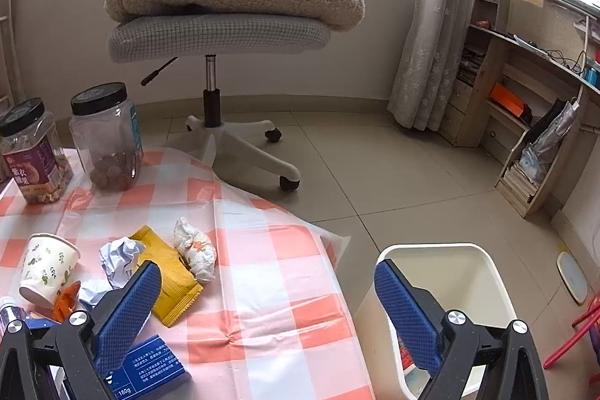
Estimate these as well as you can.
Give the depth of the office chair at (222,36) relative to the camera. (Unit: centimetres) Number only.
38.6
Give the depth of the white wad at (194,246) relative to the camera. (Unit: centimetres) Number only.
28.2
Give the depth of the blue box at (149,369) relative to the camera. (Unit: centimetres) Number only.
14.8
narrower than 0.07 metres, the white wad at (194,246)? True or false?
True
